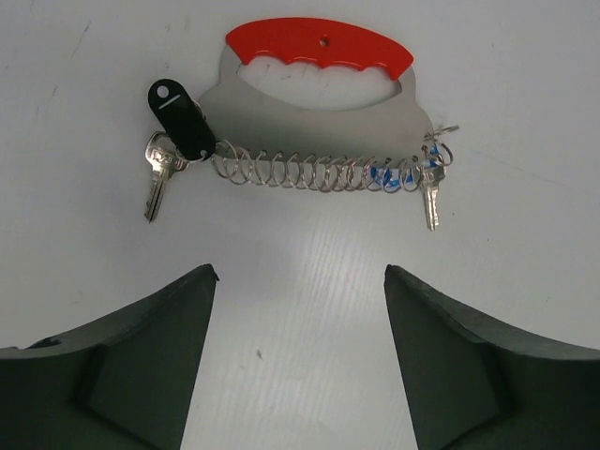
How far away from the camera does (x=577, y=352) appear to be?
6.8 centimetres

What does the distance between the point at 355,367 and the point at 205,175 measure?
0.530ft

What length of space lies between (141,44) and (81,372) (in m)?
0.20

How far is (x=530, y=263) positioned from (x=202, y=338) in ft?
0.83

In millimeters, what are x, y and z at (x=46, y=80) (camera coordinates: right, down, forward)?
(-139, -82, 197)

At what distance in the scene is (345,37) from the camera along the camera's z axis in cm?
22.7

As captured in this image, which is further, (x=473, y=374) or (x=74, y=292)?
(x=74, y=292)

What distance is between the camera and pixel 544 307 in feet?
0.93

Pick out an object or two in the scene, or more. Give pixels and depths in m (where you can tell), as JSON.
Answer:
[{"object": "black-tagged key", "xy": [175, 138], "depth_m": 0.209}, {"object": "bare key", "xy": [430, 192], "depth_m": 0.253}, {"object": "keyring", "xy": [319, 173]}]

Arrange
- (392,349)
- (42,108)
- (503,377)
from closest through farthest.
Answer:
(503,377) → (42,108) → (392,349)

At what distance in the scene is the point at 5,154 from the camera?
197 mm

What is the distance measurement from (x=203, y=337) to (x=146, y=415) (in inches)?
1.91

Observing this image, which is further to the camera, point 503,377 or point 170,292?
point 170,292

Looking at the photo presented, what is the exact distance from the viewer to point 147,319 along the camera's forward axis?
0.09 meters

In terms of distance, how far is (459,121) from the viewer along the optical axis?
0.25 m

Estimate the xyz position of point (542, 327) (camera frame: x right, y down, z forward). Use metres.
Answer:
(0.188, 0.076, 0.284)

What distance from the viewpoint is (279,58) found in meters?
0.22

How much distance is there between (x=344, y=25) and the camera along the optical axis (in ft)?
0.74
